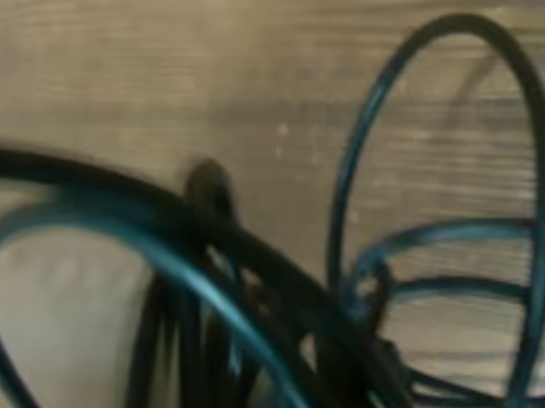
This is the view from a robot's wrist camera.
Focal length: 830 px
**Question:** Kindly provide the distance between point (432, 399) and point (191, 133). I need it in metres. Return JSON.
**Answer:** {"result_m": 0.164}

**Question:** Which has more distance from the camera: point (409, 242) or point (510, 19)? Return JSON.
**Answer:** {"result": "point (409, 242)"}

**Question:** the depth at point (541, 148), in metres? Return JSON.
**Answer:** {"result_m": 0.273}

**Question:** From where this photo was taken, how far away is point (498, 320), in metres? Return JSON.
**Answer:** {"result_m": 0.304}

